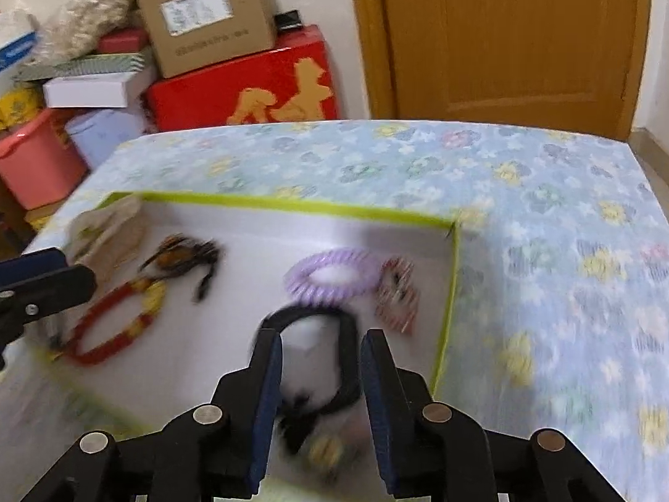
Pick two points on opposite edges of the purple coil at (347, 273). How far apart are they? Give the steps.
Actual size ≈ 5.8 cm
Opposite edges: (285, 289), (381, 265)
Size in the image = √((381 - 285)² + (289 - 265)²) = 99 px
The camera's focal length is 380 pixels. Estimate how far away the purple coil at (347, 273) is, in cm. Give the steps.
Depth = focal length × actual size / size in the image = 380 × 5.8 / 99 = 22.3 cm
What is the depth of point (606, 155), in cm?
25.5
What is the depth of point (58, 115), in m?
0.68
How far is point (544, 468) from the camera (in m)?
0.06
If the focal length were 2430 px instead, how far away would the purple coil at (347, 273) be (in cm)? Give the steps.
Depth = focal length × actual size / size in the image = 2430 × 5.8 / 99 = 142.4 cm
